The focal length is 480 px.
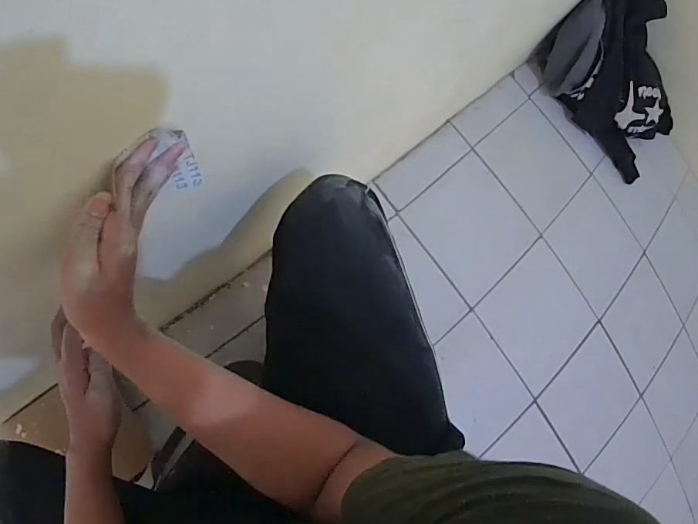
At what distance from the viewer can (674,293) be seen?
4.075 ft

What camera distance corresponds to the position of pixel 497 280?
1156 mm

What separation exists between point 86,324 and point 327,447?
0.221 metres

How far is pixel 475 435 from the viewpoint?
1.080 metres

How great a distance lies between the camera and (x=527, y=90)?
1.277m

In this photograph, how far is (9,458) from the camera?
1.513ft

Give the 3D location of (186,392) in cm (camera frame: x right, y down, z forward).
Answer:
(-12.8, 10.9, 36.2)

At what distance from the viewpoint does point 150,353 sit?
346mm

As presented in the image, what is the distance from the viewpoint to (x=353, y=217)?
55.7 cm

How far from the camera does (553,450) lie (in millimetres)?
1101

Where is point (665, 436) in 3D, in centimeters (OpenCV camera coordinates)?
(100.4, 53.4, 114.0)

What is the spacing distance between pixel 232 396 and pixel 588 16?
131.7 centimetres

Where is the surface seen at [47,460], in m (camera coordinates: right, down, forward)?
(-0.354, 0.258, 0.462)

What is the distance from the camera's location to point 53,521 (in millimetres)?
428
